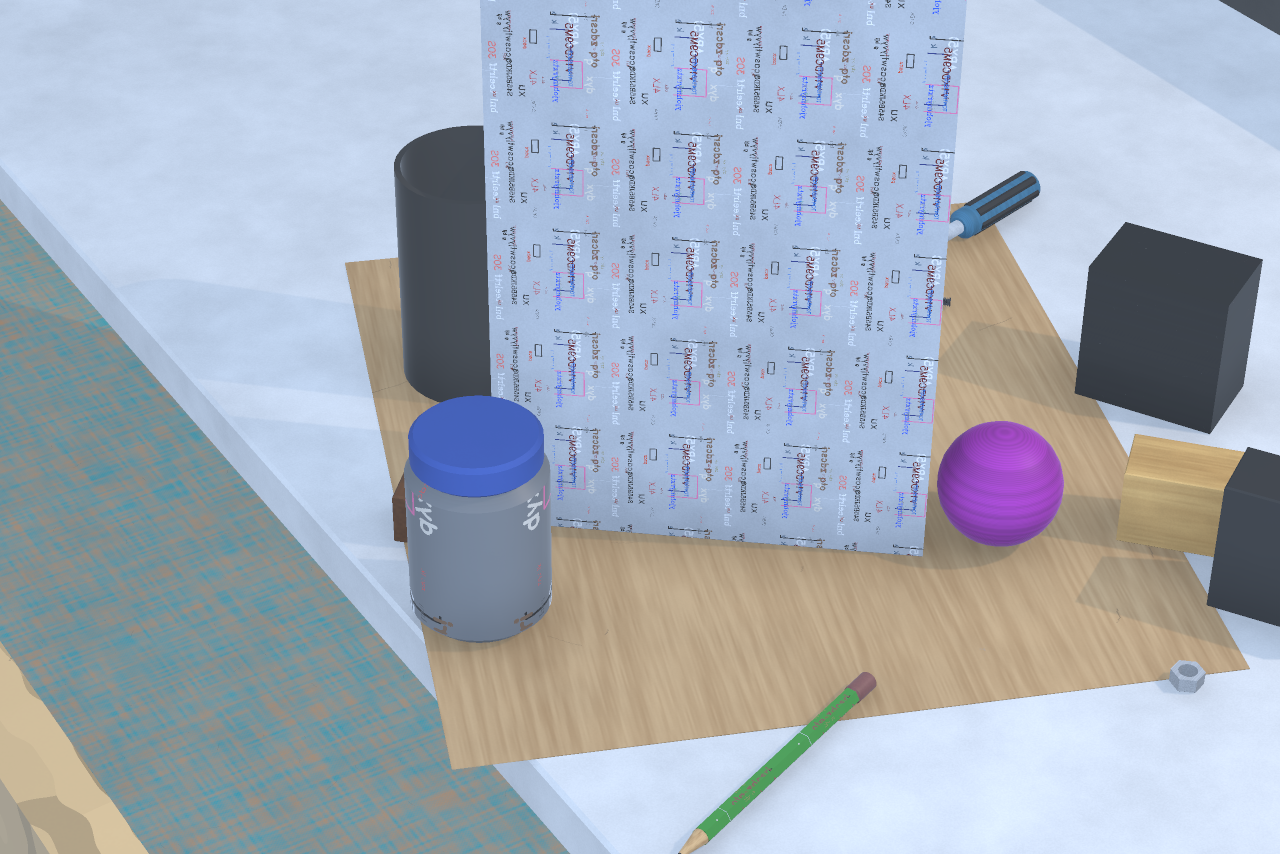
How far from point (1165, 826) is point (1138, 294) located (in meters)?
0.302

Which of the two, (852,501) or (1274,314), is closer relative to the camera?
(852,501)

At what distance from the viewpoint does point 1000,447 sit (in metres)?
1.265

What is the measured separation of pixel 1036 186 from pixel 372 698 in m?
0.988

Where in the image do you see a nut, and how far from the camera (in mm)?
[1191, 673], 1221 mm

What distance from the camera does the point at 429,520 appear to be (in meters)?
1.201

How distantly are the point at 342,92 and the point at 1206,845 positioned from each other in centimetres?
73.7

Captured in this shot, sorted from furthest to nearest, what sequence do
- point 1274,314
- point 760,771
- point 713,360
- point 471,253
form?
point 1274,314 → point 471,253 → point 713,360 → point 760,771

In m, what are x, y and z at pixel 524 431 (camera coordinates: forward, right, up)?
(1.205, -0.049, -0.002)

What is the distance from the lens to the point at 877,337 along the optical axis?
1.225 meters

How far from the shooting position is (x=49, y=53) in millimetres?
1682

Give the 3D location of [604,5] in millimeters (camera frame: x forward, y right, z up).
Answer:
(1151, -14, 170)

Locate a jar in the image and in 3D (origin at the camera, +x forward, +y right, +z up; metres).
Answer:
[478,519], at (1.193, -0.067, -0.039)

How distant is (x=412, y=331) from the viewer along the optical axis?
1.378m

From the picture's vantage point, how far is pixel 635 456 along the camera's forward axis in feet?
4.192

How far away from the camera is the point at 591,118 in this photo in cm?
118.2

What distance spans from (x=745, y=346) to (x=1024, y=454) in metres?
0.136

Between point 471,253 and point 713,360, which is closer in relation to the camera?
point 713,360

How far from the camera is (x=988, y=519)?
1266 millimetres
